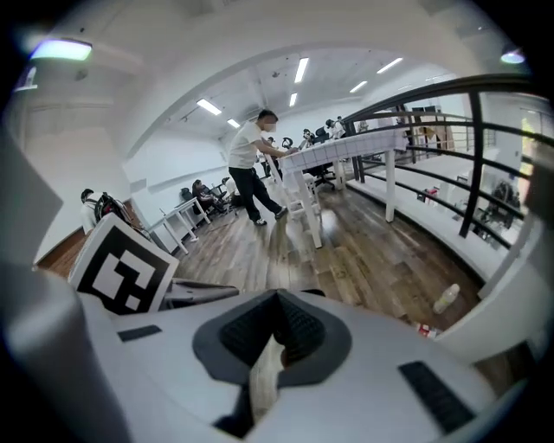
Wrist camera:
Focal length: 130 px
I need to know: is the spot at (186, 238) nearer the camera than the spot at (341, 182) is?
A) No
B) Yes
A
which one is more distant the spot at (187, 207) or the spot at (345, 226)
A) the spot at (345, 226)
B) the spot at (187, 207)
B
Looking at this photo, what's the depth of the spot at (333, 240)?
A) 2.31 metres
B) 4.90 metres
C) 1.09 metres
C
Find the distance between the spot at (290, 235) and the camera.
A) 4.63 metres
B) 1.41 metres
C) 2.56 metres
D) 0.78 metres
B
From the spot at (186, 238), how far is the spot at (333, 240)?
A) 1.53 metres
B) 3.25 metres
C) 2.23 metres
B
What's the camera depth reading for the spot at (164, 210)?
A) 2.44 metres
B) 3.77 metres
A
